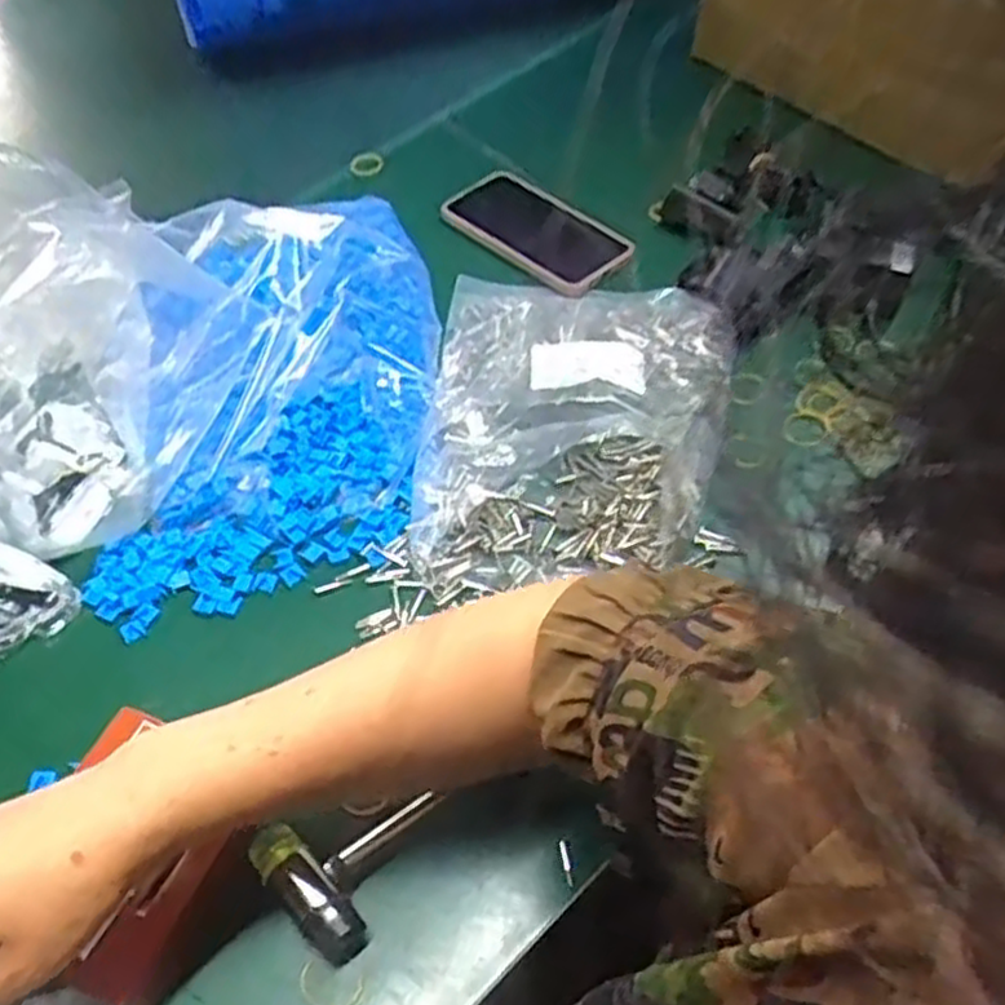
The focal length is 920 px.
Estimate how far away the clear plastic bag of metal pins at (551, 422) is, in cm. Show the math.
Edges: (467, 277), (467, 600)
Physical span ≈ 22.5 cm
Span in the image = 600 - 277 = 323 px
Distance = focal length × physical span / span in the image = 920 × 22.5 / 323 = 64.1 cm
